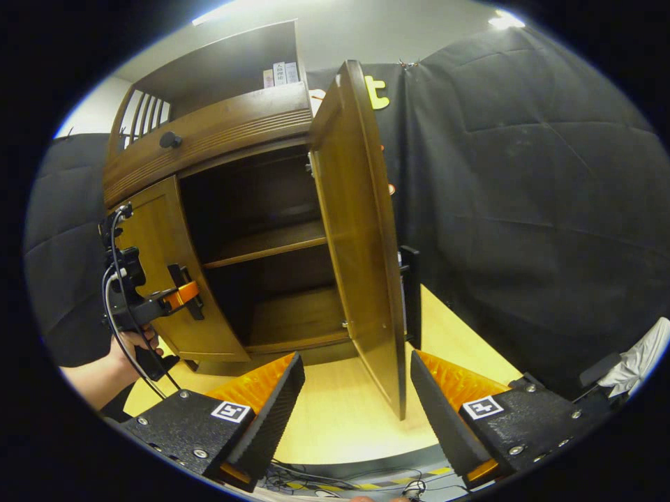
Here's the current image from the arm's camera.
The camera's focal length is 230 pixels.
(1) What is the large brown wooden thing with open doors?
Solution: It is a cabinet.
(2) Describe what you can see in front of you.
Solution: A brown wooden cabinet with its doors open stands on a light wooden surface, and its inner shelves look empty. A hand at the left holds a black and orange gripper device near one of the doors. Dark cloth hangs around the area, and two gripper jaws with orange pads reach in from the bottom of the view.
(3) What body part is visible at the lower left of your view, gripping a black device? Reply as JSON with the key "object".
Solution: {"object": "hand"}
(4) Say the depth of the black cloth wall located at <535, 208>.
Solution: 46.3 centimeters
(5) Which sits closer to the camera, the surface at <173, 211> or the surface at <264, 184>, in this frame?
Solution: the surface at <173, 211>
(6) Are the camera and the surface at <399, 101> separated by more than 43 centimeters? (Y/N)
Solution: Y
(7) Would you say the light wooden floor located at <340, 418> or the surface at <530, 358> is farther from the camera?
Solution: the surface at <530, 358>
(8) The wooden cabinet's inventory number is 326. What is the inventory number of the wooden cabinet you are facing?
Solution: It is 326.
